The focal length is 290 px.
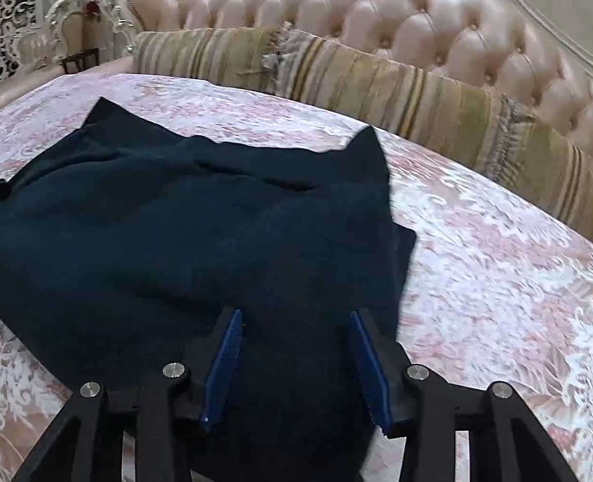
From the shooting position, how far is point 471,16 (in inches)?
18.65

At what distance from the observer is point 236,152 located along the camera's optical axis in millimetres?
214

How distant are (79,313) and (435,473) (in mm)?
152

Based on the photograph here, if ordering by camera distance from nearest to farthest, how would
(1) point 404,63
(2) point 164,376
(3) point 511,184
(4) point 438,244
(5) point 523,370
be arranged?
(2) point 164,376
(5) point 523,370
(4) point 438,244
(3) point 511,184
(1) point 404,63

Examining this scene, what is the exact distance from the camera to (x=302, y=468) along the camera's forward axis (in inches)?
3.70

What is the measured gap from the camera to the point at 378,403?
2.93 inches

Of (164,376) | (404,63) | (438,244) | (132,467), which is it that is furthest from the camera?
(404,63)

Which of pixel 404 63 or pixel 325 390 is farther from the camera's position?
pixel 404 63

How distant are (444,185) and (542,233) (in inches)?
5.48

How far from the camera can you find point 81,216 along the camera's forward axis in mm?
154

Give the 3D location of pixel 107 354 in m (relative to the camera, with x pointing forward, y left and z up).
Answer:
(0.106, 0.086, -0.052)

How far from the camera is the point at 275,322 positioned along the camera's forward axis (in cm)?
12.8

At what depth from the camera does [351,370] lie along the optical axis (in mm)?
118

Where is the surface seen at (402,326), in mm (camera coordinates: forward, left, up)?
(166, -64, -52)

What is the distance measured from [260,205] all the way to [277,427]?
122mm

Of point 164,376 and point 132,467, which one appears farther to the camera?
point 132,467

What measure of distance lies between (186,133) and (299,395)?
0.951 feet

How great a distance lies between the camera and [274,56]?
592 mm

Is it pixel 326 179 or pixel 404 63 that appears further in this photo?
pixel 404 63

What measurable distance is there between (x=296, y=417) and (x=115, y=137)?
0.27 m

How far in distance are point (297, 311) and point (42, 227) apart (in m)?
0.18

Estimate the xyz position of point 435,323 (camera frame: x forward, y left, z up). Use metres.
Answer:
(0.168, -0.089, -0.053)

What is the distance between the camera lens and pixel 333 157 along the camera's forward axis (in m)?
0.21
